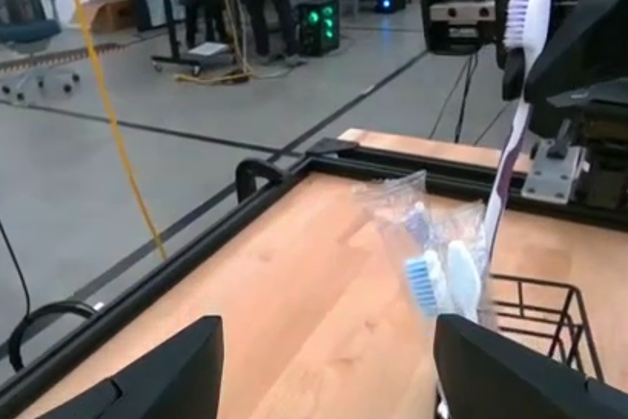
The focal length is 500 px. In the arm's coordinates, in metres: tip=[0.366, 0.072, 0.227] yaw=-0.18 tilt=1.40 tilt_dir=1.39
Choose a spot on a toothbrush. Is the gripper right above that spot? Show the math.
Toothbrush: pixel (530, 0)
Where the gripper would land: below the picture
Offset right in the picture ≈ 0.109 m
Offset up in the picture ≈ 0.171 m
Picture right, in the arm's axes = (cos(yaw), sin(yaw)) = (cos(-0.18), sin(-0.18)) = (0.984, -0.179)
Picture up, in the arm's axes = (-sin(yaw), cos(yaw)) = (0.179, 0.984)
Move = offset right × picture right + offset up × picture up = 0.109 × (0.984, -0.179) + 0.171 × (0.179, 0.984) = (0.138, 0.149) m
New position = tip + move = (0.366, 0.072) + (0.138, 0.149) = (0.504, 0.221) m
Distance to move = √(0.138² + 0.149²) = 0.203 m
Lined up (within 0.02 m)? 0.203 ≥ 0.02, so no
